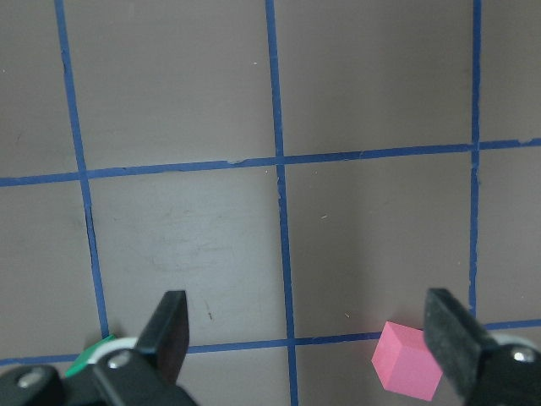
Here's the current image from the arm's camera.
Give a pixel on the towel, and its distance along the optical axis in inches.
Not in view.
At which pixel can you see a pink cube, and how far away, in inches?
407,371, 18.0 inches
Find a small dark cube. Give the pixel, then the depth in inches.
No small dark cube visible.
